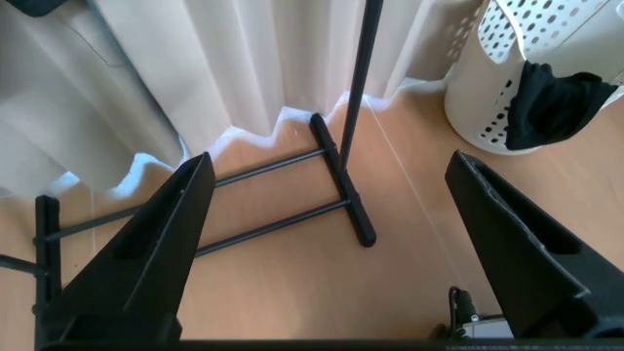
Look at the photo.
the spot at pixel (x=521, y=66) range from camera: 63 cm
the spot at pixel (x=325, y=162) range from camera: 91 cm
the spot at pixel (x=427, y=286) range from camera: 76 cm
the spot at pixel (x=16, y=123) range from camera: 58 cm
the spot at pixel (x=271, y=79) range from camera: 79 cm
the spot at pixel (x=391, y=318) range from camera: 73 cm
